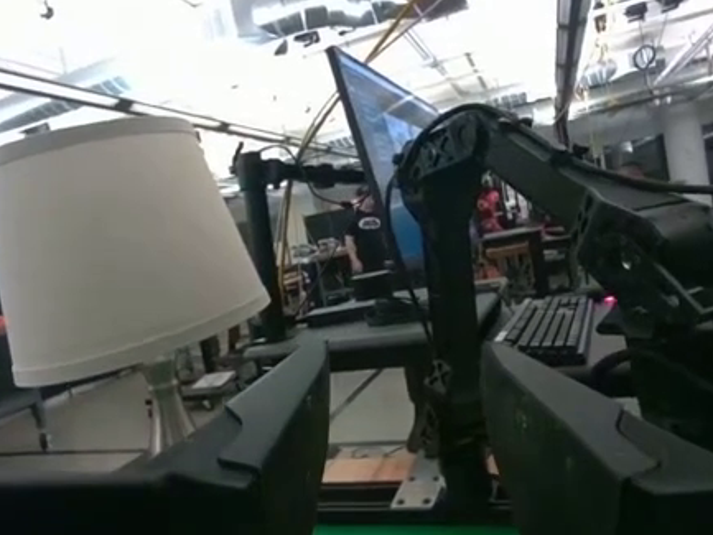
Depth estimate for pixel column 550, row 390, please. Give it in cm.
8.1
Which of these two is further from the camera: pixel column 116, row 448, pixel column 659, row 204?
pixel column 116, row 448
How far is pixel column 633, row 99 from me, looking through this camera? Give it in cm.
469.6
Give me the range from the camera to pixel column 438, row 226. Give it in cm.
53.6
